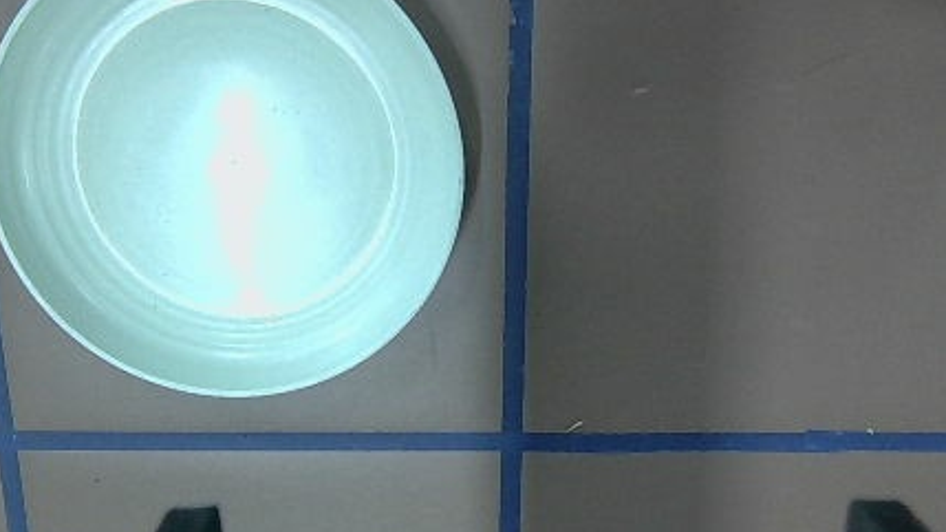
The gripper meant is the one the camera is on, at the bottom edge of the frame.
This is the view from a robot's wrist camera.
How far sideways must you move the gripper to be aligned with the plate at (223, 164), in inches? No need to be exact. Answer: left by 5 in
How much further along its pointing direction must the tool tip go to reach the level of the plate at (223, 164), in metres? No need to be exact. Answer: 0.29 m
